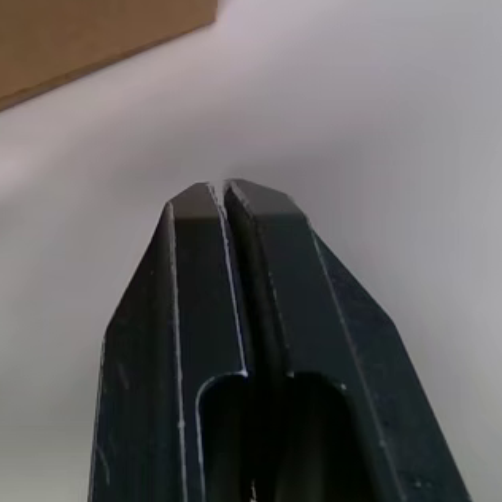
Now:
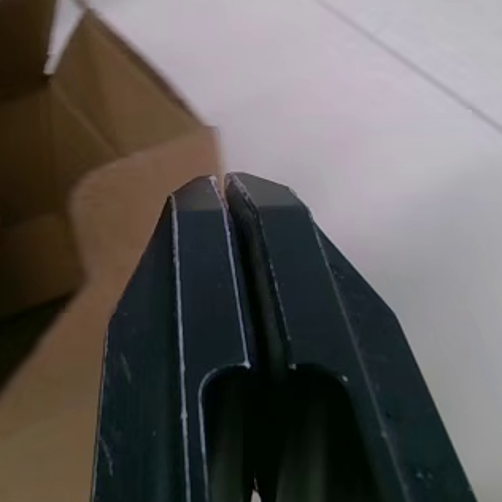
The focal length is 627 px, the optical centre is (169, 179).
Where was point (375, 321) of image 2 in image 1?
on the gripper
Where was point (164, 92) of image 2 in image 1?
out of view
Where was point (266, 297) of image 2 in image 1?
on the gripper
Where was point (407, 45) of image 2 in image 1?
out of view
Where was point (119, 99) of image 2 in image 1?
out of view
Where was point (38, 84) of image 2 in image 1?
out of view
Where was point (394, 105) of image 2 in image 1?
out of view
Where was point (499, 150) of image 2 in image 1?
out of view
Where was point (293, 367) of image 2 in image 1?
on the gripper
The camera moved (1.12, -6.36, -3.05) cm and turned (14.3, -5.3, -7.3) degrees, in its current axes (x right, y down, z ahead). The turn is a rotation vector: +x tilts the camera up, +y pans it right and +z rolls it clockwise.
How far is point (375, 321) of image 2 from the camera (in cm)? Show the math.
In image 1: it moves with the camera, so can't triangulate
Depth ~ 6.5 cm
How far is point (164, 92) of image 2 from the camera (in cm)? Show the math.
In image 1: out of view, so can't triangulate
Depth ~ 14.5 cm
